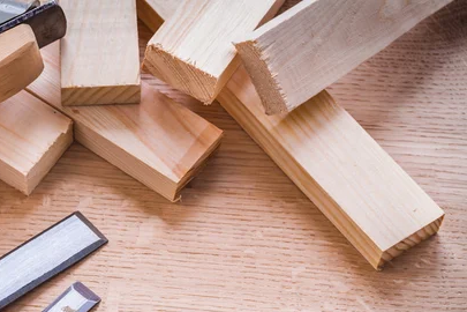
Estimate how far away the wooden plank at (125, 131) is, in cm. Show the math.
Edges: (42, 53), (207, 159)
True size: about 11.7 cm
Size in pixels = sqrt((207 - 42)^2 + (159 - 53)^2) = 196 px
Focal length: about 1220 px
Depth = focal length * true size / size in pixels = 1220 * 11.7 / 196 = 72.8 cm
